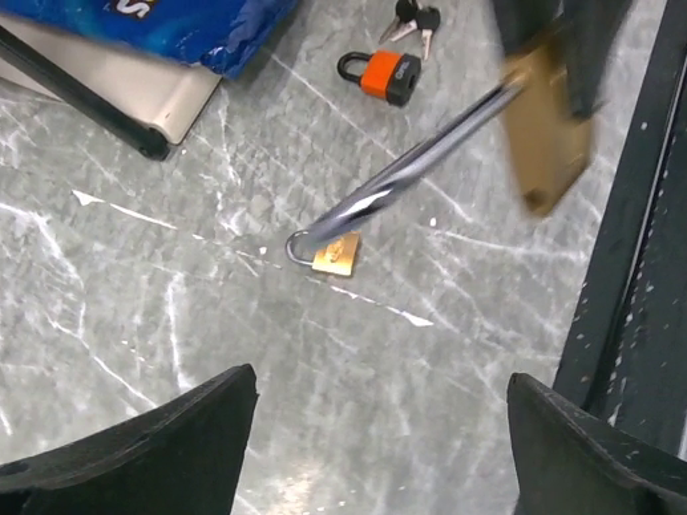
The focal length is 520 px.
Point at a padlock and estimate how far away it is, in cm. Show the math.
Pixel: (391, 76)
Edge pixels: (340, 59), (416, 84)
Size in the image = √((416 − 340)² + (84 − 59)²) = 80 px
Actual size ≈ 7.6 cm
Depth = focal length × actual size / size in the image = 520 × 7.6 / 80 = 49.4 cm
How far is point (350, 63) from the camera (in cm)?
48.3
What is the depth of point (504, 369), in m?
0.40
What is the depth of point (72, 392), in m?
0.39
